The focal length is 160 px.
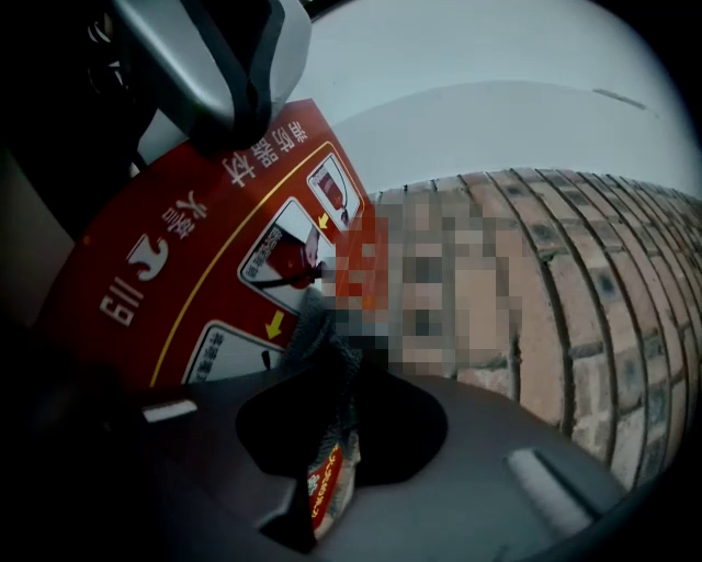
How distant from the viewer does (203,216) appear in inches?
2.02

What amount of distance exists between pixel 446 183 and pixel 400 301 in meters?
0.273

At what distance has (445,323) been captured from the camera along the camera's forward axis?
0.152m

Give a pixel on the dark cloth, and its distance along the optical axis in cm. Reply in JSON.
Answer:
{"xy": [319, 352], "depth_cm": 10.1}

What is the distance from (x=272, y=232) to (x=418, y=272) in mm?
178

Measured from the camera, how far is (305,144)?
0.104m

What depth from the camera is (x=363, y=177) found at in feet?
1.176

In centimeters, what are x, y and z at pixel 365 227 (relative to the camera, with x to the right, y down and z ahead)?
(1.9, -5.3, 18.2)

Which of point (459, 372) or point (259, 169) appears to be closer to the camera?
point (259, 169)

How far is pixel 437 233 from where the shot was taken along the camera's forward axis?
0.225 metres

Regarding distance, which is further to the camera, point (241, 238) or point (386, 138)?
point (386, 138)

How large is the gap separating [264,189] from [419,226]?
23.6cm

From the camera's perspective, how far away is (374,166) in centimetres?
33.1

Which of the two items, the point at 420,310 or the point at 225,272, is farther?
the point at 420,310

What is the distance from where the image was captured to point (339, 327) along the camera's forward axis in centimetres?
10.1

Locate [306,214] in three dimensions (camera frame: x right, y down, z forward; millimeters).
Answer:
(-28, -40, 104)

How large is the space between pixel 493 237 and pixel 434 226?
0.280 feet

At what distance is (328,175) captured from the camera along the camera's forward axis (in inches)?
5.02
